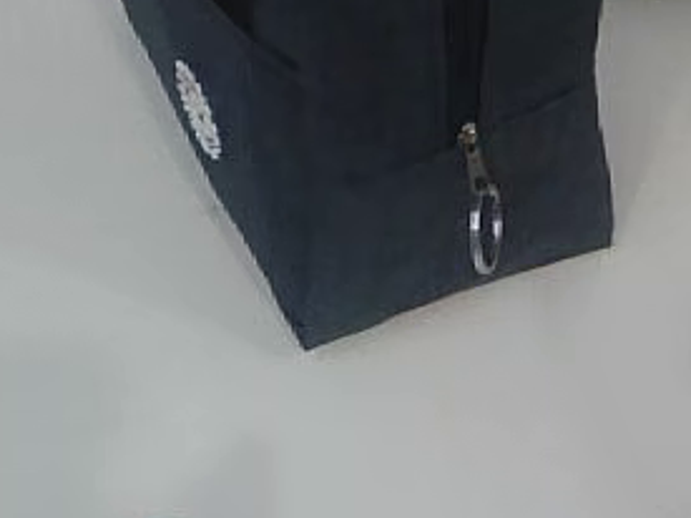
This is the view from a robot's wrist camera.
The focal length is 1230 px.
Query: Has the bag at (x=342, y=1) got more than 160 mm of space between it and the camera?
Result: Yes.
Query: Has the surface at (x=370, y=109) got more than 740 mm of space between it and the camera?
Result: No.
Query: Has the surface at (x=604, y=499) got more than 280 mm of space between it and the camera?
Result: Yes.
Query: Has the surface at (x=214, y=197) got more than 300 mm of space between it and the camera?
Result: Yes.
Query: Has the surface at (x=561, y=343) got more than 700 mm of space between it and the camera?
Result: No.
